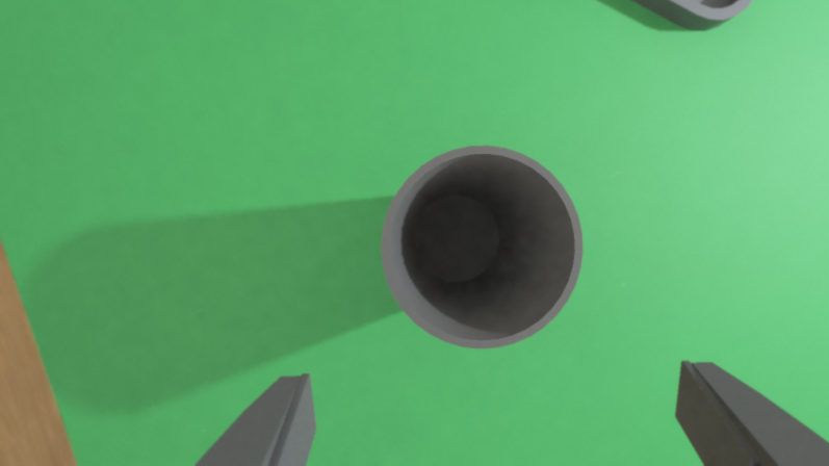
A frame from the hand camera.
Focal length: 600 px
Question: Relative to where the hand is now, is the spot at column 502, row 230 left or right?
Answer: Right.

Question: Operator question: how far should I jog the arm left/right and up/down to center on the spot at column 515, row 35?
Answer: 0.030 m to the right, then 0.063 m up.

Question: Where along the depth axis is the cup at column 482, row 247, counting from the camera?
Answer: Around 0.307 m.

Question: Tell me the along-axis distance from the gripper's tips to the spot at column 502, row 230.
Answer: Around 0.175 m.

Question: Figure out whether the spot at column 795, row 86 lies left or right of the hand.
Answer: Right.

Question: The spot at column 795, row 86 — how far ahead of the fingertips along the approach axis?
Answer: Around 0.222 m.

